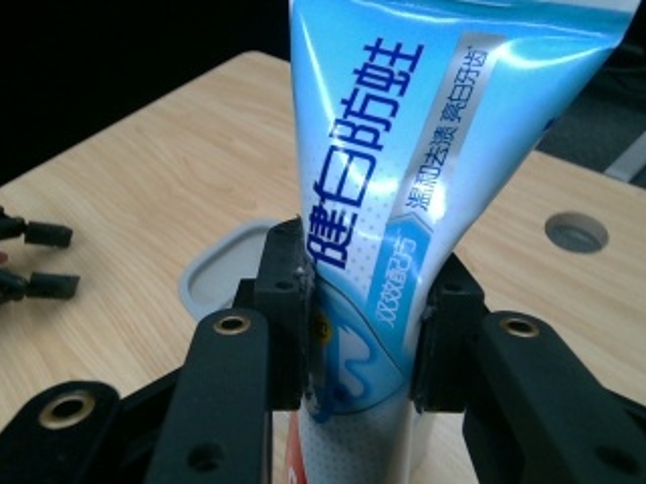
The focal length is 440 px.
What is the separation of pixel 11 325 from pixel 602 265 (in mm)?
507

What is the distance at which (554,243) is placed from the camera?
37.8 cm

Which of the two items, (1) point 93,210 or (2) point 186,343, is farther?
(1) point 93,210

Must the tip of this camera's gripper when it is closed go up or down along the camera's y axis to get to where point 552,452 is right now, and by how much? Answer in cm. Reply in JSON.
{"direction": "down", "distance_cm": 1.8}

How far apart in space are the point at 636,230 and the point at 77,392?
1.426 feet

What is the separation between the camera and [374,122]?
3.00 inches

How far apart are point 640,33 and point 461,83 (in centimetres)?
208.4

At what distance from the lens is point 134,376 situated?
1.110 feet

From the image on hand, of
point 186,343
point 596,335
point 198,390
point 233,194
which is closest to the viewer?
point 198,390

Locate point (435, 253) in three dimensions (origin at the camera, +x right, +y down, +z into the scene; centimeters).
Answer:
(2.0, 0.2, 7.9)

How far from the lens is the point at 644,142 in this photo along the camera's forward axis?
1.34m

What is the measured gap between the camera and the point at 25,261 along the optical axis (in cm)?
43.6

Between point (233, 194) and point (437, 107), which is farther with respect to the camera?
point (233, 194)

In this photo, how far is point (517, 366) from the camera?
64 mm

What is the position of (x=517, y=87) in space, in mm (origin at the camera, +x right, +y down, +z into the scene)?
(31, -25, 71)

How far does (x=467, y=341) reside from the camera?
7.9 cm

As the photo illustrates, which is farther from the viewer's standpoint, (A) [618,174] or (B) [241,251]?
(A) [618,174]

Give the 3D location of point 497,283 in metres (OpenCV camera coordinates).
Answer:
(0.140, 0.033, 0.355)

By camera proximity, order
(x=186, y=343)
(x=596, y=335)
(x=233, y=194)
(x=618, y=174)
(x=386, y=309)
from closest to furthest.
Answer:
(x=386, y=309) → (x=596, y=335) → (x=186, y=343) → (x=233, y=194) → (x=618, y=174)

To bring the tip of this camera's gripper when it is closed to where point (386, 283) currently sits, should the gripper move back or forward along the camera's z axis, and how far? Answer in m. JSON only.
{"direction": "back", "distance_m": 0.032}

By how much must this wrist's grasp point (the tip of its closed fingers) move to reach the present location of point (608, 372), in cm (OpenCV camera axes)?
(18.6, 8.2, 18.6)

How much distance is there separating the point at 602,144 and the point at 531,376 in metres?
1.62

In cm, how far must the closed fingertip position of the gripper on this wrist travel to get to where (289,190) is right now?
35.5

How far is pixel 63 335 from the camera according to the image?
371 mm

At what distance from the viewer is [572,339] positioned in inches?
12.44

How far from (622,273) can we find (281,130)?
1.237 ft

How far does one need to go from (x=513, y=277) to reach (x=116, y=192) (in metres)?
0.42
